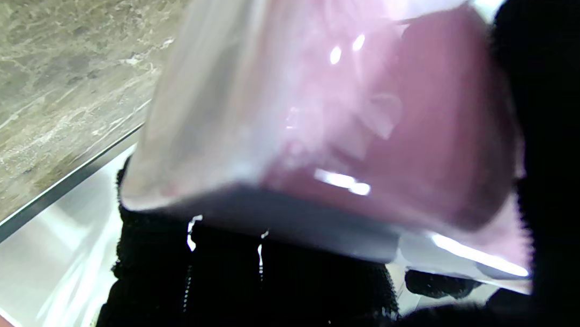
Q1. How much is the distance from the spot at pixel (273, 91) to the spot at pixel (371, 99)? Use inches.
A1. 1.1 inches

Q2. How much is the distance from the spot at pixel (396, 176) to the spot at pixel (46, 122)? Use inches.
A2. 12.5 inches

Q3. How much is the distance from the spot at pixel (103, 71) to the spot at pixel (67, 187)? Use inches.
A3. 11.9 inches

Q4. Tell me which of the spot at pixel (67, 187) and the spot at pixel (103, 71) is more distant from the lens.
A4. the spot at pixel (67, 187)

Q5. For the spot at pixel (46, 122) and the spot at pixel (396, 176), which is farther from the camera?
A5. the spot at pixel (46, 122)

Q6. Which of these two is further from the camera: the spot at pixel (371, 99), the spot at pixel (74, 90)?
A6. the spot at pixel (74, 90)

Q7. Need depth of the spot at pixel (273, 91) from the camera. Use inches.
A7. 3.1 inches

